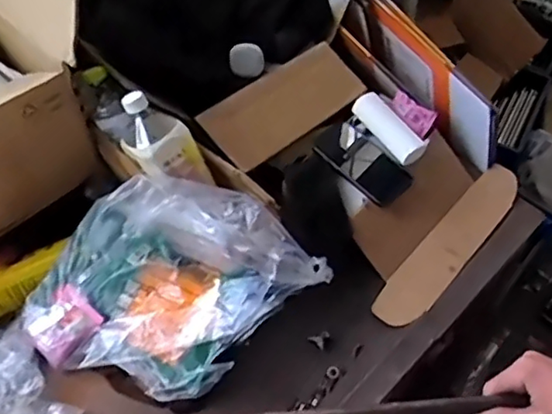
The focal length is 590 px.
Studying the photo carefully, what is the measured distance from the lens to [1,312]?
2.885 feet

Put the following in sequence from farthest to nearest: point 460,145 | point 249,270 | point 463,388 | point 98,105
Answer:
point 463,388
point 460,145
point 98,105
point 249,270

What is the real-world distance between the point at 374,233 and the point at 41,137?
1.620 feet

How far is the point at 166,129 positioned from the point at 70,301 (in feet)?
0.872

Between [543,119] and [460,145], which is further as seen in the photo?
[543,119]

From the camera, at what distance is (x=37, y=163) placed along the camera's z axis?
2.870 ft

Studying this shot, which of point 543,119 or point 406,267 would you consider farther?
point 543,119

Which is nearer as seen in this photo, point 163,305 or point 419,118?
point 163,305

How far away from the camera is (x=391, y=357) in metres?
0.835

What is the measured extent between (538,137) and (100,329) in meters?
1.674

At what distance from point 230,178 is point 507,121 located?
169.1 cm

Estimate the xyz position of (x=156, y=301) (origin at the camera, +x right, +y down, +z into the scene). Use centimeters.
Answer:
(-15.9, 12.9, 84.0)

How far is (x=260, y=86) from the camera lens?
98.3cm

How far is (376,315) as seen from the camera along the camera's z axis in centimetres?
89.0

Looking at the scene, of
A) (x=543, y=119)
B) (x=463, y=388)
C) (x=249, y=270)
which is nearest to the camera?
(x=249, y=270)

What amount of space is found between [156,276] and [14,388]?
0.213m

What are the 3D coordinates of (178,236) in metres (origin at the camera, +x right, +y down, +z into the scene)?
(-0.128, 0.040, 0.824)

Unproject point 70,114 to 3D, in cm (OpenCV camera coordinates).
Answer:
(-28.2, -13.0, 86.2)

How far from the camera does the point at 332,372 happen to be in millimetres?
852

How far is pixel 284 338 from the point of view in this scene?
0.854 m

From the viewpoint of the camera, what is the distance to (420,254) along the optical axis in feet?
3.026

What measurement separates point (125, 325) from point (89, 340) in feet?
0.160

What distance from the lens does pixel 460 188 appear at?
96.7 centimetres
